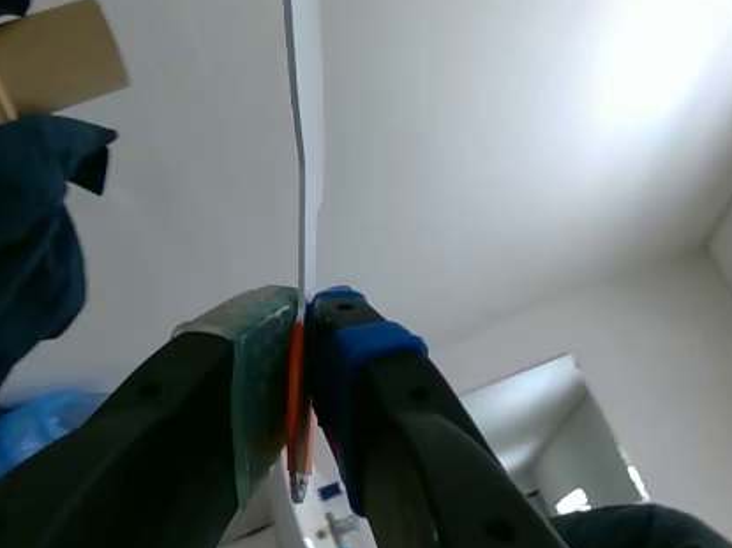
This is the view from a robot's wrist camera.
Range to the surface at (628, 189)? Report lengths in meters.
1.93 metres
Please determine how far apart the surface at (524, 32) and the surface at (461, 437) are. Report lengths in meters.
1.36 metres
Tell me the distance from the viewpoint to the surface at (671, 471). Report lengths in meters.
2.24 metres
